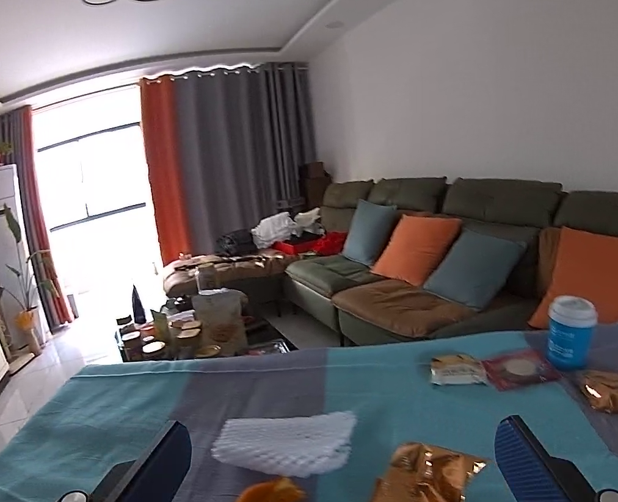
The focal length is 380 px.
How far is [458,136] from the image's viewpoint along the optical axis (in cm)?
213.4

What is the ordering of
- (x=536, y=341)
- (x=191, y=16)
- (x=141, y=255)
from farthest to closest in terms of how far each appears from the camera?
(x=141, y=255) > (x=191, y=16) > (x=536, y=341)

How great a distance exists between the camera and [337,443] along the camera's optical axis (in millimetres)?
253

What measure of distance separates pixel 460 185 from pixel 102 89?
3.626 meters

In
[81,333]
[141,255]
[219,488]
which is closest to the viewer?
[219,488]

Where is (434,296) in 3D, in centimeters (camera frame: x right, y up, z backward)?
(56.2, -19.6, -161.0)

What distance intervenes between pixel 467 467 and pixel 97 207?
4178 mm

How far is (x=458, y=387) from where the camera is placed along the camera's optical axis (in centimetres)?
34.1

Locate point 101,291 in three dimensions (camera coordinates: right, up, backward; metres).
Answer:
(-2.288, -0.345, -3.668)

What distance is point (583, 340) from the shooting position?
1.051 feet

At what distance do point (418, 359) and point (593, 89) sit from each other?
166.1 cm

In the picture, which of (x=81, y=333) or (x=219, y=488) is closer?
(x=219, y=488)

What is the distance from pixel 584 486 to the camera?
0.174 ft

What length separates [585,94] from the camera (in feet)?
4.150

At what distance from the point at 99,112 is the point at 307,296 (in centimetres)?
313.4

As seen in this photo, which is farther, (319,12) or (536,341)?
(319,12)

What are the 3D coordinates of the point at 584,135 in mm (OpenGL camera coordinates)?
(1219, 602, -1320)

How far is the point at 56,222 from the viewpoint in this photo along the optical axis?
133.19 inches

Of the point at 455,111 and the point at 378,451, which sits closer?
the point at 378,451

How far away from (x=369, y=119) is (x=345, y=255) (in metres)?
1.299

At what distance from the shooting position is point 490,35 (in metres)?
1.725

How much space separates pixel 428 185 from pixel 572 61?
1171mm

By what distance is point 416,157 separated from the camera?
8.370 feet
